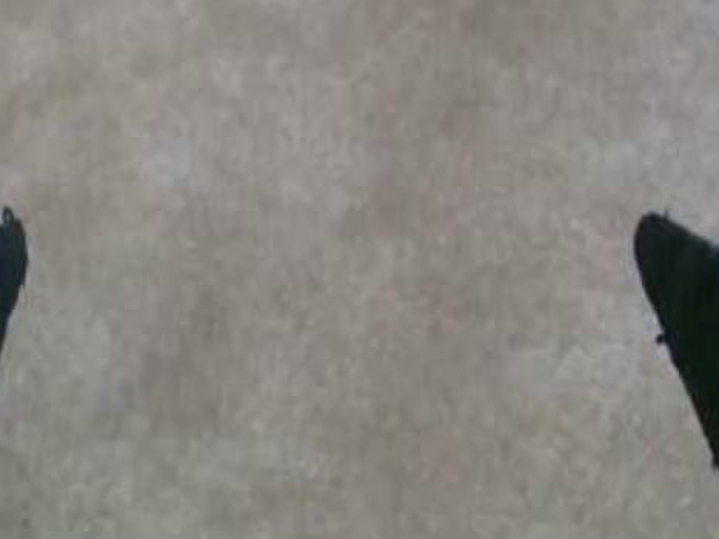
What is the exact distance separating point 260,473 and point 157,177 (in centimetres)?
24.2

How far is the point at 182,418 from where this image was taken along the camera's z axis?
0.498m

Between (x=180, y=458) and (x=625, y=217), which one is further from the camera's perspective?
(x=625, y=217)

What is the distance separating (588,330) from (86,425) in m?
0.346

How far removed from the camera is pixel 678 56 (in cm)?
70.3

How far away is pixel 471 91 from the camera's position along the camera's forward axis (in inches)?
26.79

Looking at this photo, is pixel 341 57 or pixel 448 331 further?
pixel 341 57

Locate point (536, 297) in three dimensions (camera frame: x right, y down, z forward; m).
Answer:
(0.125, 0.015, 0.551)

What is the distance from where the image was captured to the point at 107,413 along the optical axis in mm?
499

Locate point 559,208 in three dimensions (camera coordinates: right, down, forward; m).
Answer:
(0.154, -0.036, 0.599)

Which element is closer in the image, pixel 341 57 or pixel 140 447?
pixel 140 447

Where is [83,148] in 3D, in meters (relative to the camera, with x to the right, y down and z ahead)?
(-0.245, -0.081, 0.648)

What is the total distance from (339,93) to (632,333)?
29.3cm

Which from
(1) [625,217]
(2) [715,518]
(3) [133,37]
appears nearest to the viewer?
(2) [715,518]

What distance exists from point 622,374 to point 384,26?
352 millimetres

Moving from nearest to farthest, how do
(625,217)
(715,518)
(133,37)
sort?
1. (715,518)
2. (625,217)
3. (133,37)

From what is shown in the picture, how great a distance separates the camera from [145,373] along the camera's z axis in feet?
1.694

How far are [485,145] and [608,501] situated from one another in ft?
0.837

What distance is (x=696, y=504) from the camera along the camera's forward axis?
0.466 m

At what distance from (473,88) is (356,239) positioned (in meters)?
0.176

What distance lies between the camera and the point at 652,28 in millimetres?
728

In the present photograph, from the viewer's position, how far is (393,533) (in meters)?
0.455

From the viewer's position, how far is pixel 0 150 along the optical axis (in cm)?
64.8
